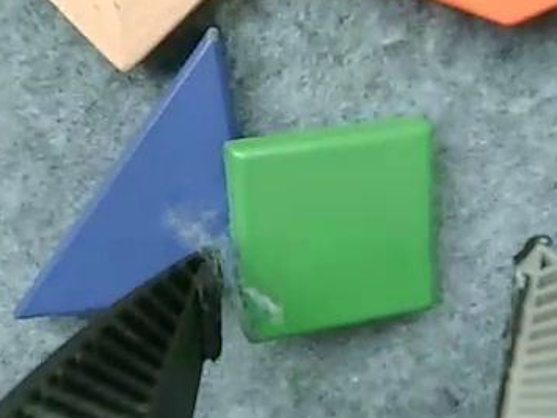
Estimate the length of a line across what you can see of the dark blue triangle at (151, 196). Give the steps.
True size ≈ 2.2 cm
Opposite edges: (113, 170), (212, 239)
Apparent size = sqrt((212 - 113)^2 + (239 - 170)^2) = 121 px
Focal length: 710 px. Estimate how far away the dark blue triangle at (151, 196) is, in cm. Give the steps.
Depth = focal length * true size / apparent size = 710 * 2.2 / 121 = 12.9 cm
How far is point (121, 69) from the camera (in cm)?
12.0
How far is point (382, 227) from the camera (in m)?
0.123
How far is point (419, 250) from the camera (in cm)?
12.6
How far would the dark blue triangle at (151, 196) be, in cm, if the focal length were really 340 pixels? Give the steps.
Depth = focal length * true size / apparent size = 340 * 2.2 / 121 = 6.2 cm
